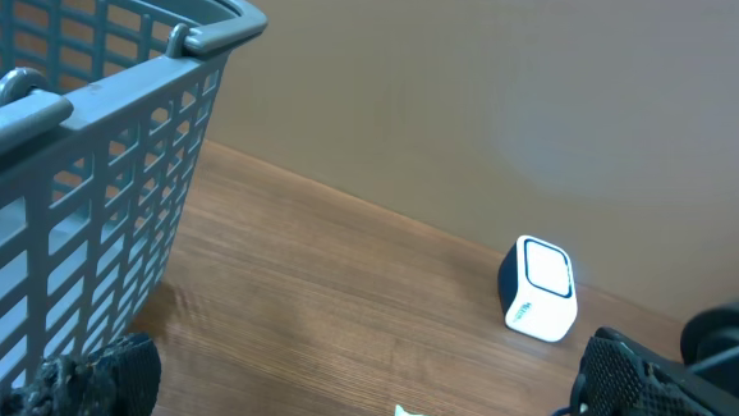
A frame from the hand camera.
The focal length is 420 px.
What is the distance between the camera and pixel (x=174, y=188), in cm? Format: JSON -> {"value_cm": 29.3}
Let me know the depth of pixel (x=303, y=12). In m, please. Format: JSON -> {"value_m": 0.578}
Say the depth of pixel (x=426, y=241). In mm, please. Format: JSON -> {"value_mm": 669}
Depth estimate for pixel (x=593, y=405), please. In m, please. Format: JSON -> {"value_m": 0.088}
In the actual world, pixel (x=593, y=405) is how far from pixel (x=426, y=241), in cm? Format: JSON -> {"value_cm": 58.3}
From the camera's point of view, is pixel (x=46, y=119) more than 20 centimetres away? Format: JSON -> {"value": false}
